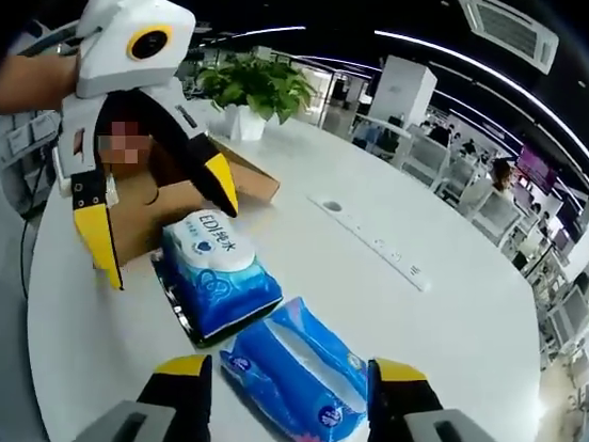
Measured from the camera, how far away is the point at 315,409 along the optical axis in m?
0.121

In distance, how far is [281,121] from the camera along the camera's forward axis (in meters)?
0.707

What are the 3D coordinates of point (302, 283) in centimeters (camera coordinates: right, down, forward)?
(1.1, 8.3, 29.1)

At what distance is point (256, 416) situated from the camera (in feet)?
0.474

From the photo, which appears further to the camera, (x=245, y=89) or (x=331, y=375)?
(x=245, y=89)

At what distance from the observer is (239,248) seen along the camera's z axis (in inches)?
8.86

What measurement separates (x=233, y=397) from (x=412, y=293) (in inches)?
12.05

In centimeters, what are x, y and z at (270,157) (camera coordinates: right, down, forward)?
(-6.8, -18.7, 63.8)

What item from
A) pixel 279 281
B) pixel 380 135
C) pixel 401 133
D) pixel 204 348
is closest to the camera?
pixel 204 348

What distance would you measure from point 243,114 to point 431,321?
0.731 m

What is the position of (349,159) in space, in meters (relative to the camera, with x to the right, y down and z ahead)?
(0.203, -0.233, 0.805)

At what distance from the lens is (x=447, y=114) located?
5.002 meters

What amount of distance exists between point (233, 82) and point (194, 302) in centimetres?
64.1

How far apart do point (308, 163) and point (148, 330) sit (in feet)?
1.919

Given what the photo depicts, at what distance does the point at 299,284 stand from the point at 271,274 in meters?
0.039

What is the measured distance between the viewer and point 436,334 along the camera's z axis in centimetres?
25.9

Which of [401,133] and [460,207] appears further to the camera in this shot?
[401,133]

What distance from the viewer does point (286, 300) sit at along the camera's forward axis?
263 mm

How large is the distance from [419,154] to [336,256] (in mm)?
2268

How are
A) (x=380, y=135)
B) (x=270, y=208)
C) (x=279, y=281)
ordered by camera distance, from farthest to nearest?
1. (x=380, y=135)
2. (x=270, y=208)
3. (x=279, y=281)

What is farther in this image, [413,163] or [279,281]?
[413,163]

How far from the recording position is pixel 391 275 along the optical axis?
342mm

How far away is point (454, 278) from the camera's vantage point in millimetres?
383
